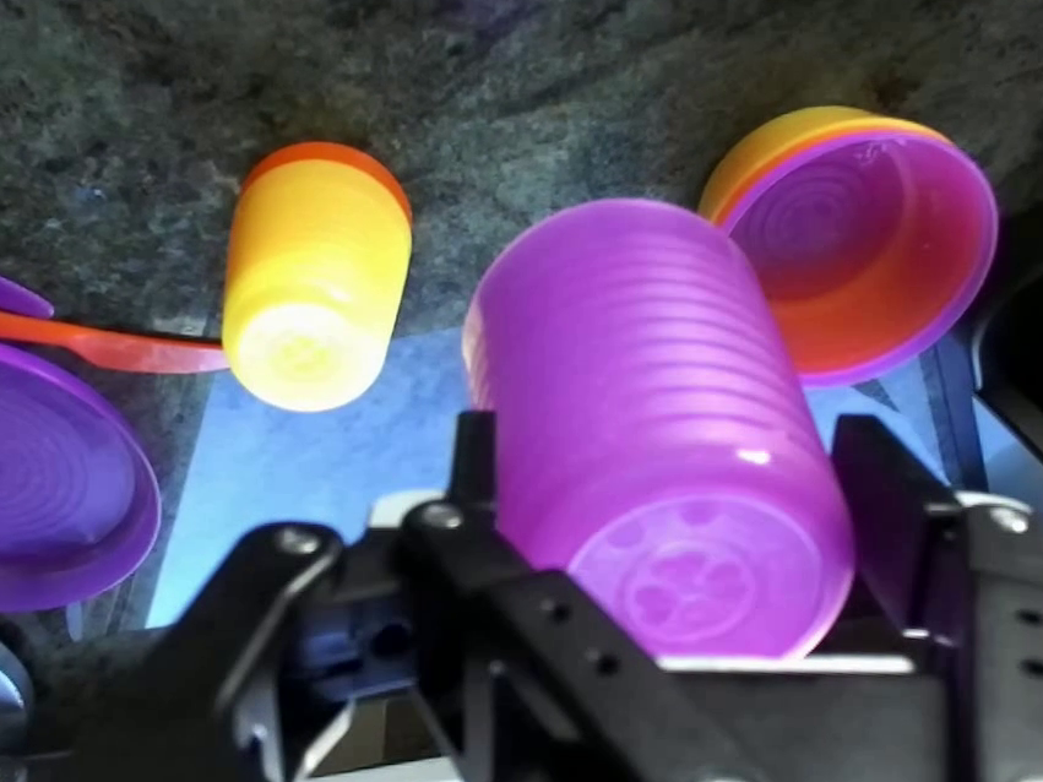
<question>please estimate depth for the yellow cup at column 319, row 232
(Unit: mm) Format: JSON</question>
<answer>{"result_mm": 329}</answer>
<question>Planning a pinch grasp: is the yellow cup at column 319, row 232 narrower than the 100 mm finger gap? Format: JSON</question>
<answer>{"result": true}</answer>
